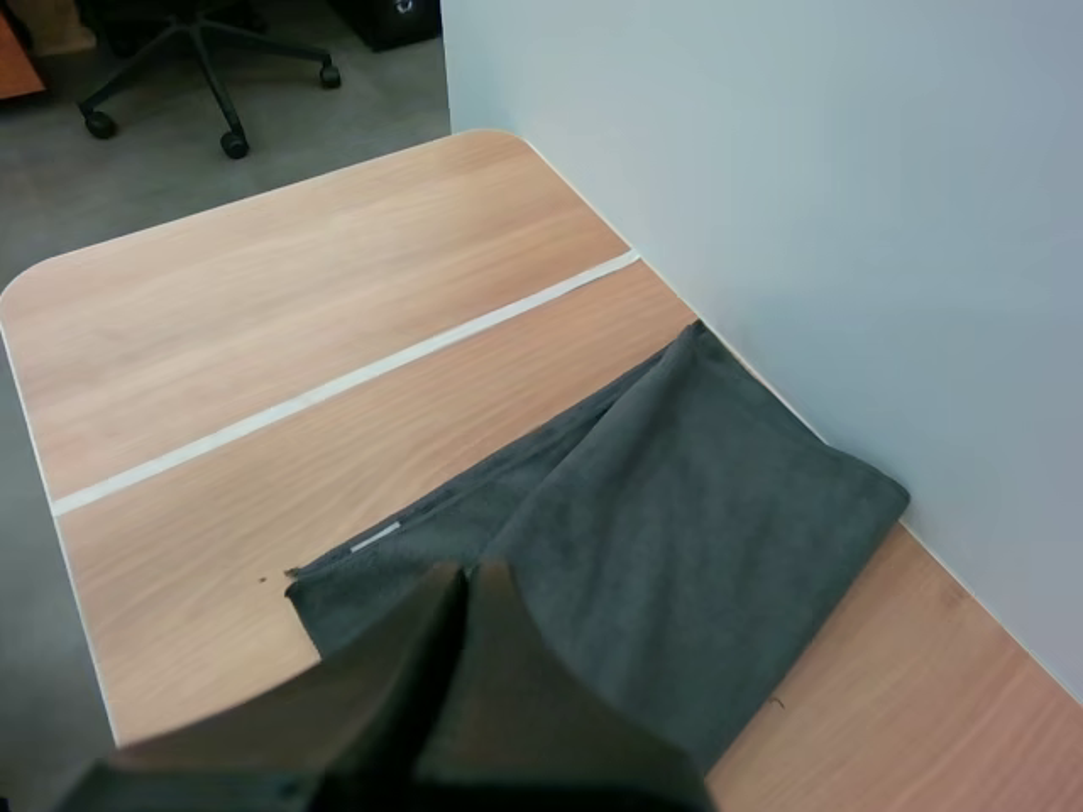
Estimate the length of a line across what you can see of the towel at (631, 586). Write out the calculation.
Real span ~ 21.9 cm
Edges: (480, 463), (767, 697)
Span in pixels = sqrt((767 - 480)**2 + (697 - 463)**2) = 370 px
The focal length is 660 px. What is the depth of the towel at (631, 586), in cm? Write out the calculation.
Distance from the camera = focal length * real span / span in pixels = 660 * 21.9 / 370 = 39.1 cm
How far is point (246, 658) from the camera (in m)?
0.352
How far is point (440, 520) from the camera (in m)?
0.404
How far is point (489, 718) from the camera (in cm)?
6.3
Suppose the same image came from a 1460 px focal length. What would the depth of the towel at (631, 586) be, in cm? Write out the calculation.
Distance from the camera = focal length * real span / span in pixels = 1460 * 21.9 / 370 = 86.4 cm
